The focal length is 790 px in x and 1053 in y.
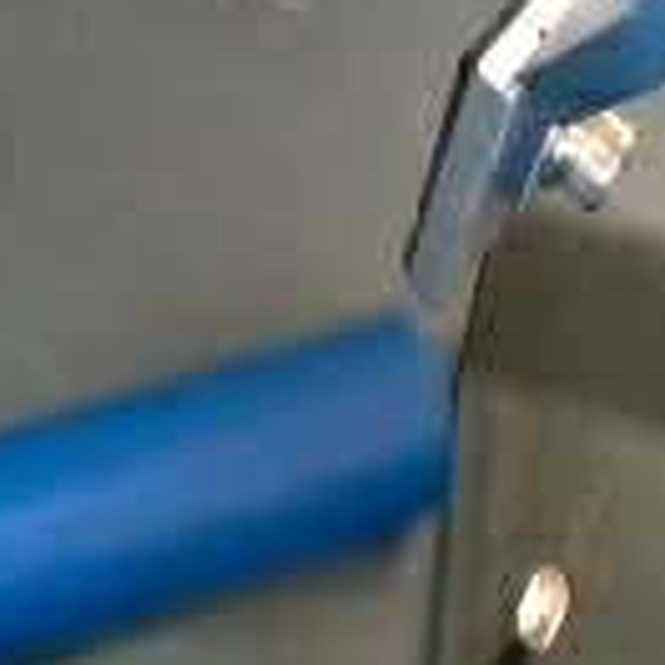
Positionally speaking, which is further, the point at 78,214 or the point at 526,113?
the point at 78,214

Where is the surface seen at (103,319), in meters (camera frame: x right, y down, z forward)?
(-0.068, -0.002, 0.227)

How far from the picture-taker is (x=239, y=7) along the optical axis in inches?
11.16

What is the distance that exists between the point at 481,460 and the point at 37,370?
12.3cm

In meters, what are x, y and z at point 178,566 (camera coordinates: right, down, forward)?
(-0.034, 0.038, 0.174)

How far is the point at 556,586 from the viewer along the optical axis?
8.04 inches

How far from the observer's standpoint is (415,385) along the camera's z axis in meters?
0.191

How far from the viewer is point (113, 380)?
221 mm

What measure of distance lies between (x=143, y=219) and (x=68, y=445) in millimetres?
83

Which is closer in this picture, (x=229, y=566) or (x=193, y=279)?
(x=229, y=566)

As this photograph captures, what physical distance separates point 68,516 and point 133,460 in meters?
0.017

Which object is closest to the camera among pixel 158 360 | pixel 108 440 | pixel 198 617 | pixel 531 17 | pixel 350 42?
pixel 531 17

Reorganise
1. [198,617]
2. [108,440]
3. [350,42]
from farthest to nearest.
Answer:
[350,42] > [198,617] > [108,440]

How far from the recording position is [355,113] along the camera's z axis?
0.271 m

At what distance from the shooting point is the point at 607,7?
10.5 centimetres

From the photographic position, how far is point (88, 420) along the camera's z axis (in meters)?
0.178

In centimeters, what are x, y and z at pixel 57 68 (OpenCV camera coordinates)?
(-9.6, -6.9, 26.1)

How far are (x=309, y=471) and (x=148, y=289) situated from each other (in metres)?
0.080

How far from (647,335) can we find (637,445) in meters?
0.023

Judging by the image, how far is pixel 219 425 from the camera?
0.179 metres

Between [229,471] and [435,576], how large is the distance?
6.6 cm

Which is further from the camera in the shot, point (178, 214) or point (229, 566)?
point (178, 214)

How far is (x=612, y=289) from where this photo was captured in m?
0.222
